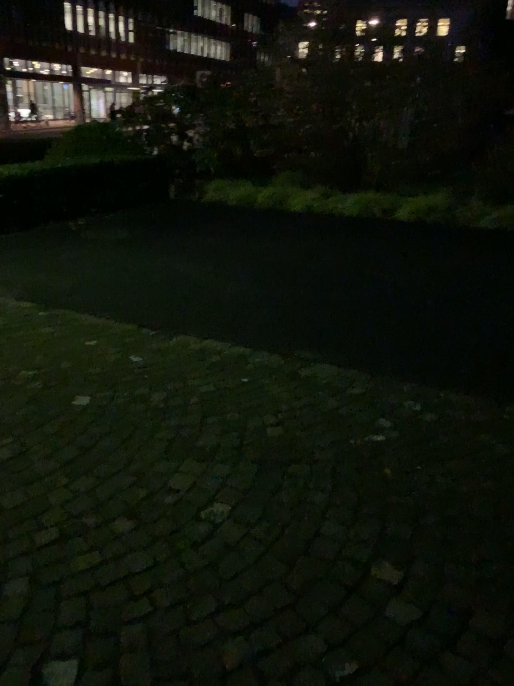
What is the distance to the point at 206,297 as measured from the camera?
4.61 meters

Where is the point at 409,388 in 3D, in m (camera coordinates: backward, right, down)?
(-3.17, 0.85, 0.29)

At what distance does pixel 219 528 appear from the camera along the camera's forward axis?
2018 mm

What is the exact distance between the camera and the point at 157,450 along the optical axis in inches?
97.6

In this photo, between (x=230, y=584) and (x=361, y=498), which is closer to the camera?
(x=230, y=584)

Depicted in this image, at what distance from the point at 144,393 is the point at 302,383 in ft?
2.83

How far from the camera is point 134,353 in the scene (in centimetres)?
346

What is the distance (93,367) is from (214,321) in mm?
1070

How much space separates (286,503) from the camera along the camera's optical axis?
2.15 metres

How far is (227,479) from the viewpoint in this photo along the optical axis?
7.52ft

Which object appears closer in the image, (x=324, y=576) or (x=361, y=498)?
(x=324, y=576)

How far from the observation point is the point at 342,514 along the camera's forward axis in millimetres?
2109

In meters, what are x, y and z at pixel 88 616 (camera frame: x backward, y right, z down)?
(-1.65, -0.48, 0.81)

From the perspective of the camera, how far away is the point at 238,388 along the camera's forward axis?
3072 millimetres

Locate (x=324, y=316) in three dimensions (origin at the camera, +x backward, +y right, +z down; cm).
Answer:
(-427, 51, -14)

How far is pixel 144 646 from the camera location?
1.56m

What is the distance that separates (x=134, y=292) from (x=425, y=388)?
8.31 feet

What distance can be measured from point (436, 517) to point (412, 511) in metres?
0.09

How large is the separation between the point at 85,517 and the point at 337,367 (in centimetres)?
180

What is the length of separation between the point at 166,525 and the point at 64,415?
3.17ft

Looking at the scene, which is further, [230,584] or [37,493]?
[37,493]
